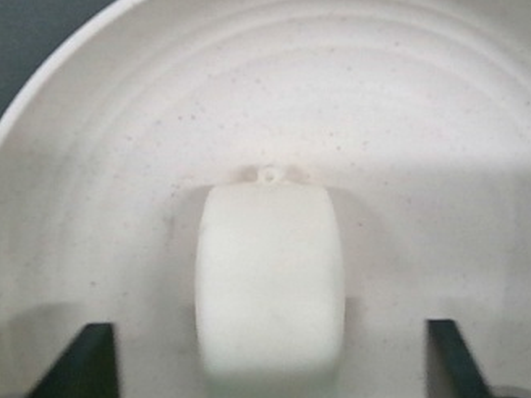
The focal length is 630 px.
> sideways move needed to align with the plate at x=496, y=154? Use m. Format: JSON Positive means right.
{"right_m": 0.063}
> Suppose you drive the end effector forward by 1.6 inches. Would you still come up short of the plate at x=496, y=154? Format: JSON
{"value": false}
